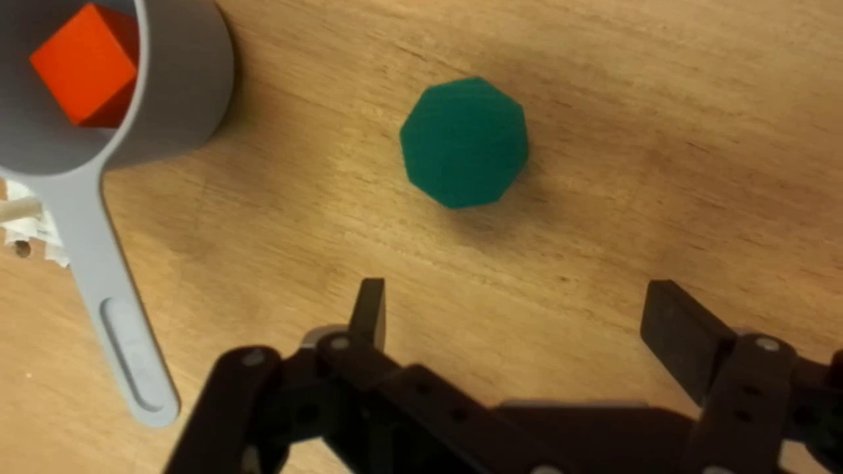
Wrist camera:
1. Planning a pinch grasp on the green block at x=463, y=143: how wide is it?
3.7 cm
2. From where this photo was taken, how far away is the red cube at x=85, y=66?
16.3 cm
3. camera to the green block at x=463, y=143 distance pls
14.0 cm
